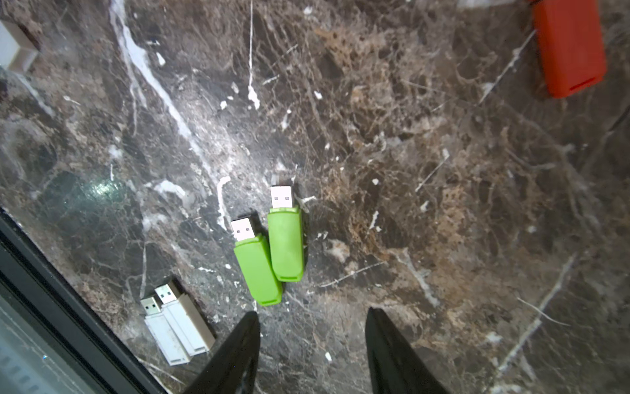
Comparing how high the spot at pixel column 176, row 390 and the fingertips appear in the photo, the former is lower.
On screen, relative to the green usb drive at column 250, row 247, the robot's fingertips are lower.
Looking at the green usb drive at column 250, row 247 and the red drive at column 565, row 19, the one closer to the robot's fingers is the green usb drive.
